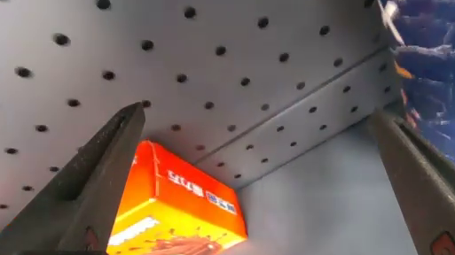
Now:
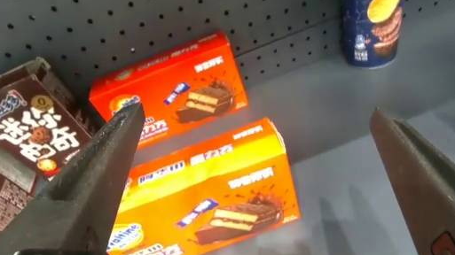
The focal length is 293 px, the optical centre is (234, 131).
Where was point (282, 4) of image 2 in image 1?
[270, 49]
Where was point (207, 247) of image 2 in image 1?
out of view
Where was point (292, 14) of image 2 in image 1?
[300, 59]
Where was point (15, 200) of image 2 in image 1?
out of view
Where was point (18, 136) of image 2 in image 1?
out of view
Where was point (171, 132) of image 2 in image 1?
out of view
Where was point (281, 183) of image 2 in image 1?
out of view
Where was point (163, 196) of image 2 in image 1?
out of view
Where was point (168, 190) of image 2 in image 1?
out of view
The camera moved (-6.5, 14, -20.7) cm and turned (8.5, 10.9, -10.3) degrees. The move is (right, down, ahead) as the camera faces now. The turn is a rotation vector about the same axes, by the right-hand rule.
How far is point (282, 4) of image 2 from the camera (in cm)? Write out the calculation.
In image 1: (270, 49)
Lens distortion: small
Without the rotation = (270, 49) rotated by (-8.5, -10.9, 10.3) degrees = (224, 97)
Parallax in y = 97 - 4 = 93 px
Pixels from centre = 97 - 131 = -34 px
Depth = (focal length · move down - pixels from centre · move ahead) / parallax = (293 · 14 - (-34) · (-20.7)) / 93 = (4102 - 703.8) / 93 = 3398.2 / 93 = 36.5 cm
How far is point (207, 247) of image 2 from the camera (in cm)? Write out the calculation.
In image 1: out of view, so can't triangulate
Estimated depth ≈ 26.6 cm
